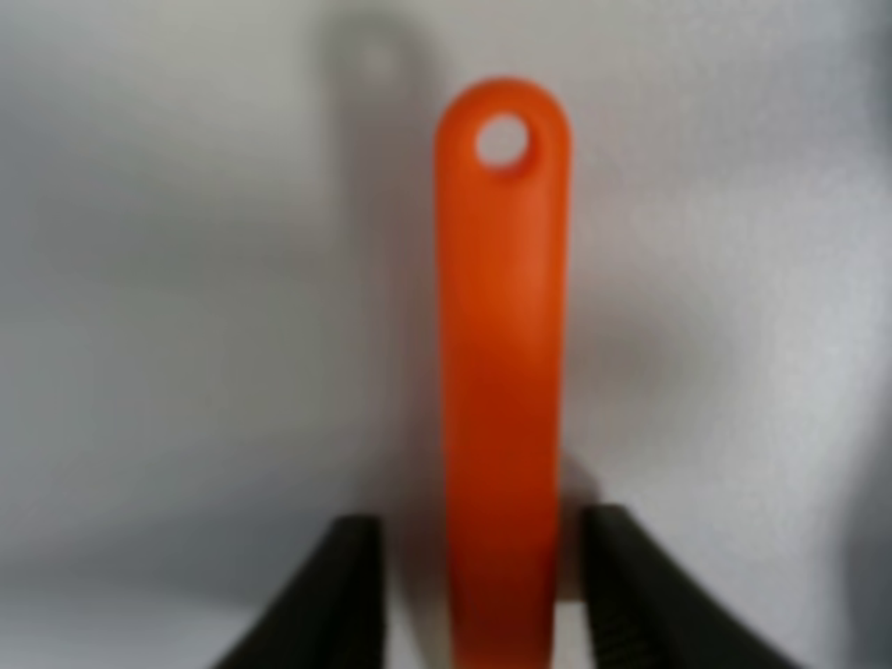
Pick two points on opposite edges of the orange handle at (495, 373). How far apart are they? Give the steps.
True size ≈ 1.4 cm
Endpoints: (441, 373), (560, 373)
Size in the image = 560 - 441 = 119 px
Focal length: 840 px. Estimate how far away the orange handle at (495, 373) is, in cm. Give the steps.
Distance from the camera = focal length * true size / size in the image = 840 * 1.4 / 119 = 9.9 cm
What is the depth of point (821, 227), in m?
0.11
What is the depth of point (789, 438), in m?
0.12
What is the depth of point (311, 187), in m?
0.11
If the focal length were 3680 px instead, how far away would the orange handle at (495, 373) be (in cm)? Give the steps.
Distance from the camera = focal length * true size / size in the image = 3680 * 1.4 / 119 = 43.3 cm
